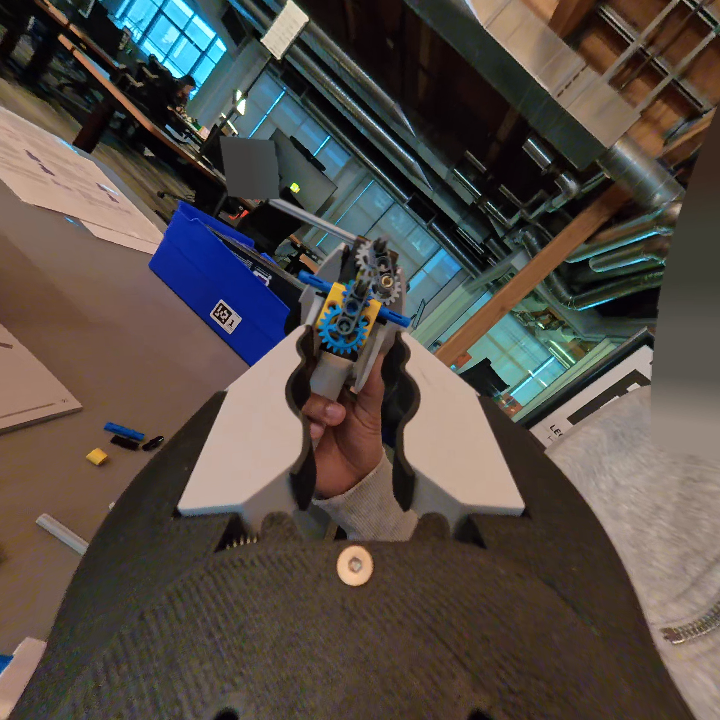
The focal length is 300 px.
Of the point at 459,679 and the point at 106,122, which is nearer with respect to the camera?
the point at 459,679

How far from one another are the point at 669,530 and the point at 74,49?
2958 millimetres

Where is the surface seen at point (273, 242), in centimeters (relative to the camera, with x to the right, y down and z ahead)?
(-72.8, -98.9, 253.4)

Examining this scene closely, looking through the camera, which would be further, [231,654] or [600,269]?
[600,269]

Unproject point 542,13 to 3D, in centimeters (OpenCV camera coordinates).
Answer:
(141.0, -268.0, 233.5)

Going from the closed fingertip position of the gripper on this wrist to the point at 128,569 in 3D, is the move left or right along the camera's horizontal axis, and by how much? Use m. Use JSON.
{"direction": "left", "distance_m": 0.041}

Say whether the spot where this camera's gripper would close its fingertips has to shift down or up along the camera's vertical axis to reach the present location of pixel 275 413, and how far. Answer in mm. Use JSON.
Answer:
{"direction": "down", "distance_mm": 30}

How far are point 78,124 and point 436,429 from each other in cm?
486.5

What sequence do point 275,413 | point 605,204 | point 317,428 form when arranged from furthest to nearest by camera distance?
point 605,204 → point 317,428 → point 275,413

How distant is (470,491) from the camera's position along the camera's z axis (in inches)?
2.59

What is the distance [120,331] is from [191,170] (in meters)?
2.50

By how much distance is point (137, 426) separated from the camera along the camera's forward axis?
0.744 feet

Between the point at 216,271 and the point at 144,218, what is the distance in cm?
28.3

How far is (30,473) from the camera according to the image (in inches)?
6.31

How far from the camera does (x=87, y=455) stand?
18.7 centimetres

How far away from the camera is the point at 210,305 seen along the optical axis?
41.8 cm

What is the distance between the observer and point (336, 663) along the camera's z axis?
0.04 meters

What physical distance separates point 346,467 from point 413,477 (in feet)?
0.61

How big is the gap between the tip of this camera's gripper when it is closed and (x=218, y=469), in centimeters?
9.7

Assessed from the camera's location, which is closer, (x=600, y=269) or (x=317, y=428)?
(x=317, y=428)

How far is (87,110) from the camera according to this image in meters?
3.50

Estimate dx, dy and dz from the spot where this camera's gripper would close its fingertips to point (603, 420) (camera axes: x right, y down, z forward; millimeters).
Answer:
(211, 67, 110)

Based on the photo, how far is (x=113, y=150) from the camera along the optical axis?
3.29 meters

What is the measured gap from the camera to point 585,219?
2488 millimetres

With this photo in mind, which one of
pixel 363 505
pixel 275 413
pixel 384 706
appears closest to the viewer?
pixel 384 706

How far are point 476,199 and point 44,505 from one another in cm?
495.5

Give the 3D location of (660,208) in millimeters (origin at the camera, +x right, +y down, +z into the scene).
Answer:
(1920, -967, 1930)
